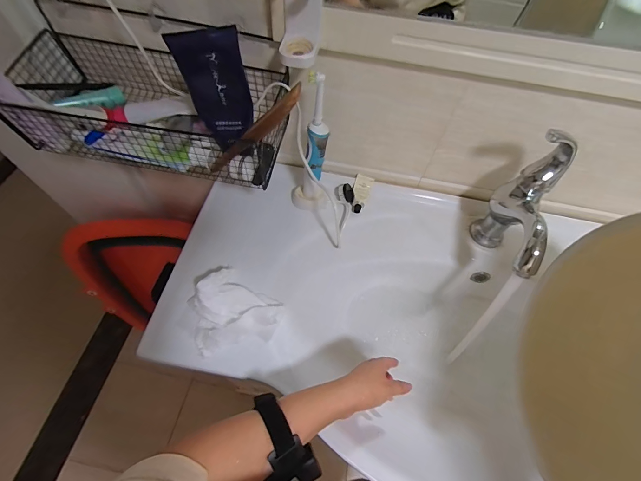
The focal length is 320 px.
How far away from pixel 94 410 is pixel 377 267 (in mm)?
1190

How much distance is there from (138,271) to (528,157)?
100.4 cm

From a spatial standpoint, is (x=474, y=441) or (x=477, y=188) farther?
(x=477, y=188)

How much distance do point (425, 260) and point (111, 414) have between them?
4.007 ft

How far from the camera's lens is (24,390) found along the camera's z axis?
1197 mm

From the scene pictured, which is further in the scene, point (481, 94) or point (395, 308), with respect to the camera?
point (395, 308)

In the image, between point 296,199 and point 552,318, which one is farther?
point 296,199

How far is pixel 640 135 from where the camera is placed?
1.454 ft

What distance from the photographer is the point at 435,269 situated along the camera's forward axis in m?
0.590

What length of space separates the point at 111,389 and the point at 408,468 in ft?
3.816

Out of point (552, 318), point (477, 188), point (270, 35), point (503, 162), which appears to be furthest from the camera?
point (477, 188)

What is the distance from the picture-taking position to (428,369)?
0.559 metres

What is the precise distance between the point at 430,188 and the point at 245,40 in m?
0.395

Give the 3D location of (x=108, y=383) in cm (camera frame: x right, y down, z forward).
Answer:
(-76.3, 51.7, 116.8)

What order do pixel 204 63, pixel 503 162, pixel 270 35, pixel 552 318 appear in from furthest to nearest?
pixel 503 162
pixel 552 318
pixel 270 35
pixel 204 63

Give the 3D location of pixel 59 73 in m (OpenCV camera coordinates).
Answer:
(-0.395, -0.253, 0.490)

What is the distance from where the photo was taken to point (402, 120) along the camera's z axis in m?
0.515

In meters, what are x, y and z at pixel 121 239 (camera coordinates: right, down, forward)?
(-0.501, -0.002, 0.817)

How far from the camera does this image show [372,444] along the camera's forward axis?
42.9 centimetres

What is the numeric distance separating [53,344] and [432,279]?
134.4cm

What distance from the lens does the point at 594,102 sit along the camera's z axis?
409mm

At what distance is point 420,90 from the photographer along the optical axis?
465mm

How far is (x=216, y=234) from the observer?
1.744ft
